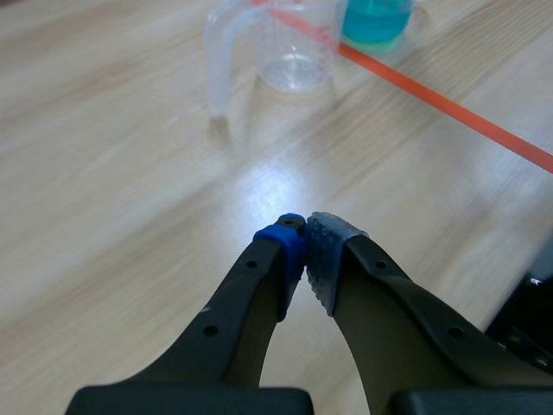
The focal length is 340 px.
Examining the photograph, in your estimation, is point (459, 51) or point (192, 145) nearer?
point (192, 145)

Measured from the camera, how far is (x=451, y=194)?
26.0 cm

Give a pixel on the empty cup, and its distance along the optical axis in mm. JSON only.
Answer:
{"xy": [285, 44], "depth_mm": 272}

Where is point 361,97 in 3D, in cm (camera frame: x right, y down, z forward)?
(7.8, -11.1, 32.1)

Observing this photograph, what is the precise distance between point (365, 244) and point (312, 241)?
0.076ft

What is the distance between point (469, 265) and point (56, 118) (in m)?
0.355

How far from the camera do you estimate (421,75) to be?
0.340 meters

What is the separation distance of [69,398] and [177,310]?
0.070 m

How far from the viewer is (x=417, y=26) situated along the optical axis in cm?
39.2

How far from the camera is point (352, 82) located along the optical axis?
33.2cm

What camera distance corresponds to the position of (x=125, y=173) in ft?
0.873

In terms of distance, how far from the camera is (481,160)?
28.0 cm

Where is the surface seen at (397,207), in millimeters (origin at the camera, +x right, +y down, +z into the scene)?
(88, -5, 252)

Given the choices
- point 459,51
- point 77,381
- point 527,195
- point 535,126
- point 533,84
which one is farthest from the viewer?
point 459,51

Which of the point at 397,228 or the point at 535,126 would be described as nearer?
the point at 397,228

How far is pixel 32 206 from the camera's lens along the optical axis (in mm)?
247

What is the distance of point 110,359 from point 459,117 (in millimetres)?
333

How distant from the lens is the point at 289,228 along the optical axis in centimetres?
11.1

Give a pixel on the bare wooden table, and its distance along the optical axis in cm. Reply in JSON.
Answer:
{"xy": [130, 217], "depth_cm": 24.4}
